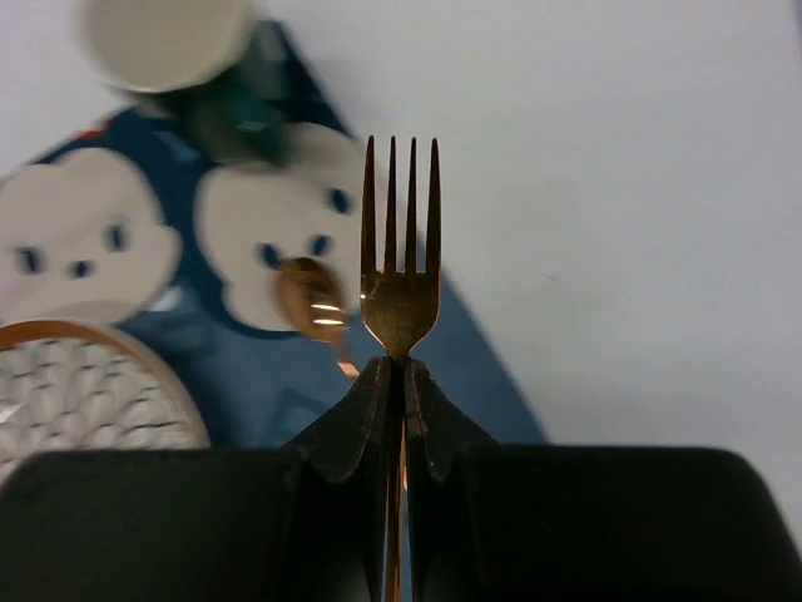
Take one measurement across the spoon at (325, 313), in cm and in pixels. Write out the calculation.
True size ≈ 3.3 cm
Opposite edges: (305, 334), (343, 296)
Size in the image = √((343 − 305)² + (334 − 296)²) = 54 px
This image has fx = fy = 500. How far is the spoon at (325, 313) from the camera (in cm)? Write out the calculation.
Depth = focal length × true size ÷ size in the image = 500 × 3.3 ÷ 54 = 30.6 cm
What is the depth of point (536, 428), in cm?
28.9
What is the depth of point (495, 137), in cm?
32.1
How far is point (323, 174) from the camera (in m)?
0.323
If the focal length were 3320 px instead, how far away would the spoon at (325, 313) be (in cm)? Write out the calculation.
Depth = focal length × true size ÷ size in the image = 3320 × 3.3 ÷ 54 = 202.9 cm
